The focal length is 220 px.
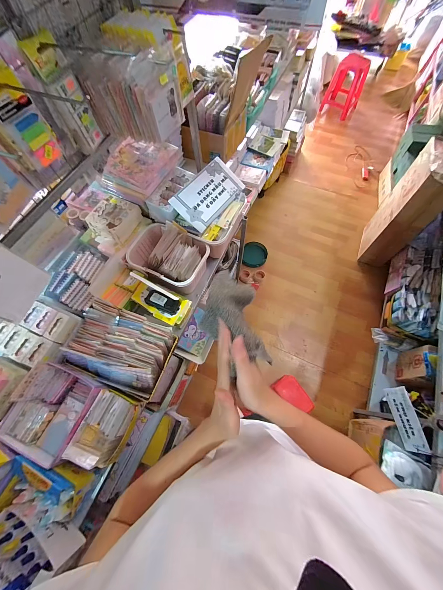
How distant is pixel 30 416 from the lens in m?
0.567

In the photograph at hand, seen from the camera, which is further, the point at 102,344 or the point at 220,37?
the point at 220,37

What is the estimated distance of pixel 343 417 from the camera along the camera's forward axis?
4.711 feet

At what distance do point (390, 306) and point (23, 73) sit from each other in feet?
6.265

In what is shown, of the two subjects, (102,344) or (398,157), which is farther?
(398,157)

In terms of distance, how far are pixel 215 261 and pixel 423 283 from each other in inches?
59.92

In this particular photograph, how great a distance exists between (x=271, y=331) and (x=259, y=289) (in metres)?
0.362

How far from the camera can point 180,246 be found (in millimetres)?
689

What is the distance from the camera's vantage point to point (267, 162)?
162.3cm

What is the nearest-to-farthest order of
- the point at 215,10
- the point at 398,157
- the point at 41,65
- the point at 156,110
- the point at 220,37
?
the point at 41,65 → the point at 156,110 → the point at 215,10 → the point at 220,37 → the point at 398,157

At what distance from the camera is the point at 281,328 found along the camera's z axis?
5.585ft

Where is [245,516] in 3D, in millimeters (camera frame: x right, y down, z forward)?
(23, 216, 218)

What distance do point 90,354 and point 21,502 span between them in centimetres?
34.6

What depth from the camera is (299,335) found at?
1672 millimetres

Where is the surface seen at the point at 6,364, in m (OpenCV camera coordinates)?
(-0.594, 0.193, 0.619)

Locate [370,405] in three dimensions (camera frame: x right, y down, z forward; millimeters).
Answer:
(933, 692, 1403)

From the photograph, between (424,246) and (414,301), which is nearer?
(414,301)

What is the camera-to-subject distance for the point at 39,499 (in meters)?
0.526

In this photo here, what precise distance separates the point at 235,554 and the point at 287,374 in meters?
1.534

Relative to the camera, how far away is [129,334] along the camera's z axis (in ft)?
2.164

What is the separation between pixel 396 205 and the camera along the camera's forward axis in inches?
60.98

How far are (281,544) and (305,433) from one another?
15.7 centimetres

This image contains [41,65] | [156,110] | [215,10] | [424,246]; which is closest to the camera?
[41,65]
